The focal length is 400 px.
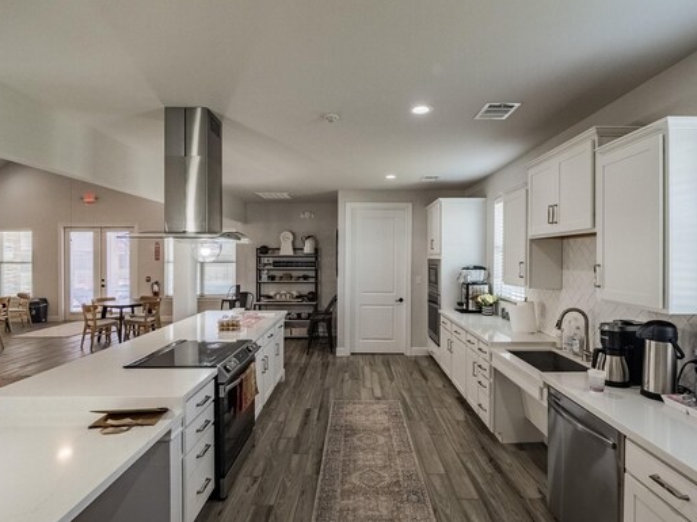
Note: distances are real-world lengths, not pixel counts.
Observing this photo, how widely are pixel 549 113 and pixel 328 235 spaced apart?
228 inches

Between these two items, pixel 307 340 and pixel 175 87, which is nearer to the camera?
pixel 175 87

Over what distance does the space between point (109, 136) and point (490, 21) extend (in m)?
3.46

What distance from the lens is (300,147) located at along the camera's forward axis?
3.88 metres

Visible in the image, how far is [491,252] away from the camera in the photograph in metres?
5.13

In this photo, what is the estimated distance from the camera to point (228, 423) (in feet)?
9.16

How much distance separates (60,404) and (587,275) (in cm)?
338

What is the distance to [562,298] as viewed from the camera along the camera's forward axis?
10.9 feet

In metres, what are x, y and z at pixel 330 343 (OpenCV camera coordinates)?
(-0.30, 1.47, 7.20)

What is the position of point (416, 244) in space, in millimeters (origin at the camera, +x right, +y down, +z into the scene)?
(1139, -269, 6507)

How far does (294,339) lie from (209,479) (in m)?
5.34

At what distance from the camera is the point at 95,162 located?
3.60m

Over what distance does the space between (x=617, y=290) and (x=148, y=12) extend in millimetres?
2675

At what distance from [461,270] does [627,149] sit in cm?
333

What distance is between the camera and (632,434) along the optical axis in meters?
1.59

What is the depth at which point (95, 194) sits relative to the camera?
9744 mm

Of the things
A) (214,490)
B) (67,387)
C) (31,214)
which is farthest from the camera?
(31,214)

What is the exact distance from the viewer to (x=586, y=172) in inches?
95.2

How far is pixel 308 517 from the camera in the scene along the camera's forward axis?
251cm

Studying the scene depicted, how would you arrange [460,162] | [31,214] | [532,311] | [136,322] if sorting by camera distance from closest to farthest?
[532,311], [460,162], [136,322], [31,214]

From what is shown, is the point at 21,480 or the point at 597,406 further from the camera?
the point at 597,406

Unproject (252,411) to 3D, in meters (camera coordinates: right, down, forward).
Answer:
(-0.79, 1.26, 3.46)

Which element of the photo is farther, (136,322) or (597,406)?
(136,322)
